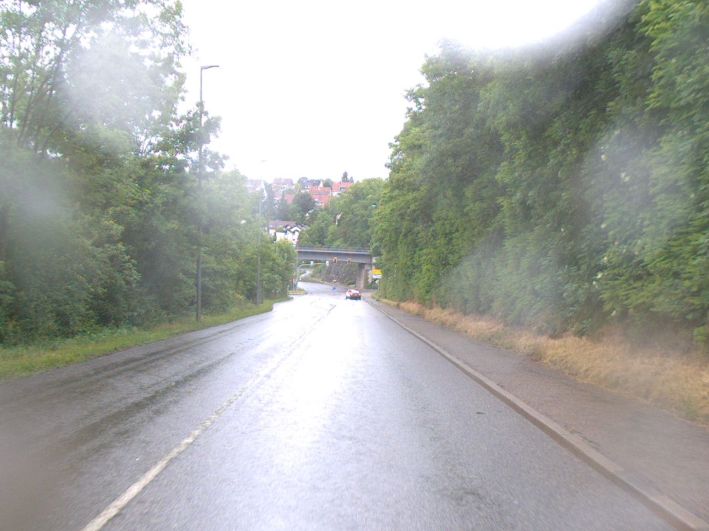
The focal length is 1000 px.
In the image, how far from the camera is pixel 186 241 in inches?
1418

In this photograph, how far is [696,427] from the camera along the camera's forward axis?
1166 centimetres

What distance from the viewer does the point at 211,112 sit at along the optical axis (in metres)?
39.1

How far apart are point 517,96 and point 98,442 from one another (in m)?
15.3

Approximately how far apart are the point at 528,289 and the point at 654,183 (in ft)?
43.8

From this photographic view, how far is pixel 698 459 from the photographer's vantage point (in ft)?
29.4

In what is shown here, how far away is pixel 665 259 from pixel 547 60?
20.9 ft

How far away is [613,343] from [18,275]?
46.6 ft

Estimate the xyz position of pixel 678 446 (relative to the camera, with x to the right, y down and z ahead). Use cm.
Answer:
(317, 169, 968)

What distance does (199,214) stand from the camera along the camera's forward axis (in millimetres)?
35977

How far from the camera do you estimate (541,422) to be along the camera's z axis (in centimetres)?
1149

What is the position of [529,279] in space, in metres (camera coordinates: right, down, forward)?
(5.22, 0.38, 29.80)

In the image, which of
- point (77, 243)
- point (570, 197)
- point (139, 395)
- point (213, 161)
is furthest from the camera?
point (213, 161)

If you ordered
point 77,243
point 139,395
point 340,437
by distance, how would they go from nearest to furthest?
point 340,437 < point 139,395 < point 77,243

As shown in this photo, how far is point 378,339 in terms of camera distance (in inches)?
1213

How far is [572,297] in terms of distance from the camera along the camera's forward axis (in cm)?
2177

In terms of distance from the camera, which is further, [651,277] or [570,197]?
[570,197]

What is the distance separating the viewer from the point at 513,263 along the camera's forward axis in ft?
108

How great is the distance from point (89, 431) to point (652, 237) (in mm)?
10533

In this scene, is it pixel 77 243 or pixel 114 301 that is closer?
pixel 77 243

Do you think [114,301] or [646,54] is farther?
[114,301]

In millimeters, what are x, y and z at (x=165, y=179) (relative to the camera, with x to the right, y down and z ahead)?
(-6758, -2943, 36125)

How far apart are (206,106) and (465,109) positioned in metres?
9.91
